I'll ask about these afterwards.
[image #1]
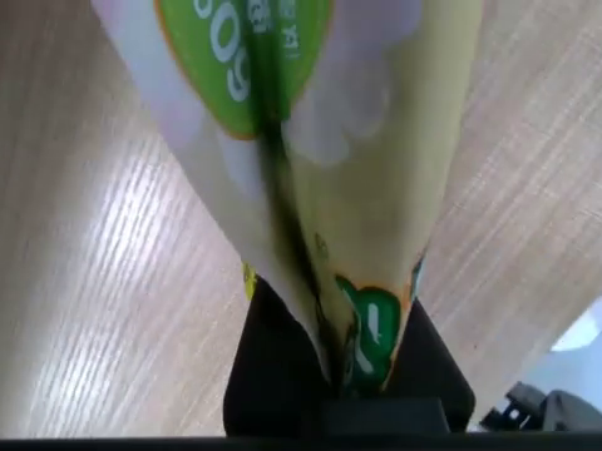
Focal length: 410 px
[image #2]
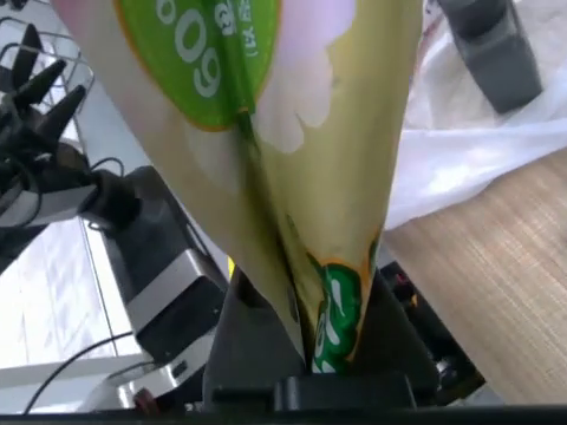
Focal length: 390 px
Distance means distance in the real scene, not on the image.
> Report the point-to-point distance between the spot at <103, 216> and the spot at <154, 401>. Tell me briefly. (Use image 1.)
Roughly 0.129 meters.
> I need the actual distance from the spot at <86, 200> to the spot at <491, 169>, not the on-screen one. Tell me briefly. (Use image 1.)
Best guess: 0.206 meters.
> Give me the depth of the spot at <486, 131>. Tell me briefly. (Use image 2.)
It's about 0.261 meters away.
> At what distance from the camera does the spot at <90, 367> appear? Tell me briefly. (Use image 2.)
The depth is 1.529 meters.
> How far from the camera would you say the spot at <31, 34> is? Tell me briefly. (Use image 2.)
Close to 2.540 meters.
